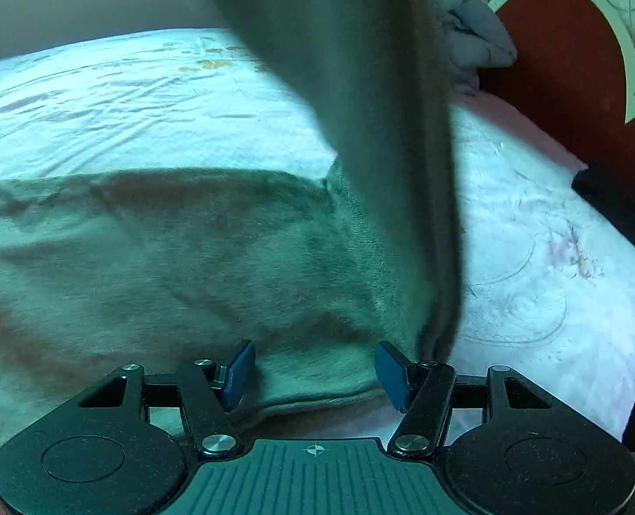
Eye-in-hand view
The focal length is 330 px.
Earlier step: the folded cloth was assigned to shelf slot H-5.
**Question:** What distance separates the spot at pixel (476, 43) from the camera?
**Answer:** roughly 72.3 cm

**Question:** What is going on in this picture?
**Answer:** A gripper with two jaws is in front of a green cloth, part of it lifted up, above a pale, wrinkled sheet with a few stains or faded marks.

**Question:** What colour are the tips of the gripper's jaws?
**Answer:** The tips are dark blue.

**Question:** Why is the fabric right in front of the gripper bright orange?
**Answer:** It isn't orange; the fabric in front of the gripper is green.

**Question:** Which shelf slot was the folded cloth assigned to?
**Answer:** Slot H-5.

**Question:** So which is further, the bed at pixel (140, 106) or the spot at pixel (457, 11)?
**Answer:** the spot at pixel (457, 11)

